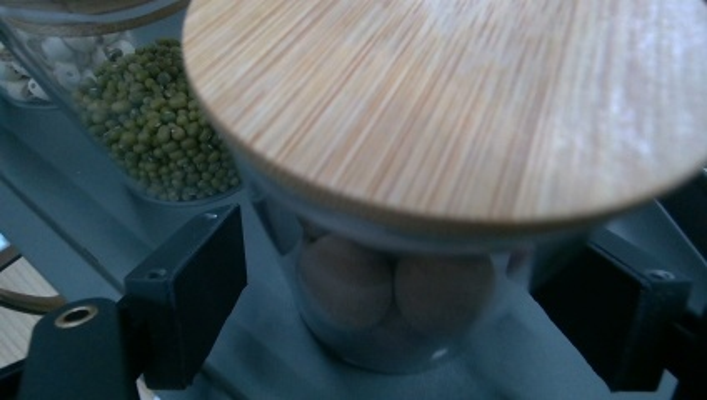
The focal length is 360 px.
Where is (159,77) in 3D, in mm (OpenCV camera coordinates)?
(-57, -36, 106)

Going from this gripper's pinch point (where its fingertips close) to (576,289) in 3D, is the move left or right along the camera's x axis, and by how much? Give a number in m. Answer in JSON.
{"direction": "right", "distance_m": 0.040}

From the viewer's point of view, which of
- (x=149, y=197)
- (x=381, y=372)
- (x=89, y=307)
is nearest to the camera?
(x=89, y=307)

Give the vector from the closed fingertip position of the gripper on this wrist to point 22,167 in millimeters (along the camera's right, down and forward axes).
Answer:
(-150, -21, 42)

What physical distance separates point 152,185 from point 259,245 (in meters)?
0.046

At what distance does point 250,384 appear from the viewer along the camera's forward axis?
9.9 cm

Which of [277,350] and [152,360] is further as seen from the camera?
[277,350]

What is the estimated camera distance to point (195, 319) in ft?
0.233

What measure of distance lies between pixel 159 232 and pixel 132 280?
7.9cm

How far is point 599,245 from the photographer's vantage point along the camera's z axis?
0.073 metres

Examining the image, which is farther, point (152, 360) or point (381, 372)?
point (381, 372)

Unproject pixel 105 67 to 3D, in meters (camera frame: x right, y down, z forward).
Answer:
(-0.070, -0.037, 0.101)

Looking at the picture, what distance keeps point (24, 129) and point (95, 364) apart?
0.568 feet

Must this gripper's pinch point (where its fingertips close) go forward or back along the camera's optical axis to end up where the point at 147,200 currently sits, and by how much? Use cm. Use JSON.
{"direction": "forward", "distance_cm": 3.0}

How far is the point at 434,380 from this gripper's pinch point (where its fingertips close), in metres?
0.054

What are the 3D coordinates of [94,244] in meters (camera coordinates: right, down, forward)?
(-0.095, 0.016, 0.132)

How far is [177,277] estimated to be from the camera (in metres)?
0.065

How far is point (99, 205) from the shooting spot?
0.467 feet

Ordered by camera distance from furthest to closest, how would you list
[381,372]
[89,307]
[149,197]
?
[149,197], [381,372], [89,307]

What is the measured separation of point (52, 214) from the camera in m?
0.140

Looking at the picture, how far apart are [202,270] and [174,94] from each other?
2.52 inches

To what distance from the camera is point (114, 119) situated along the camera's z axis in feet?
0.369

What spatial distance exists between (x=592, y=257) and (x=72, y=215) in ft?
0.562

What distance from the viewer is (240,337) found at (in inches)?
4.16

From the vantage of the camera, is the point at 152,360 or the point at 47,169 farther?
the point at 47,169

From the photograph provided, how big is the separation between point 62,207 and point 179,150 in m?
0.064

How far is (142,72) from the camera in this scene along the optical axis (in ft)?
0.341
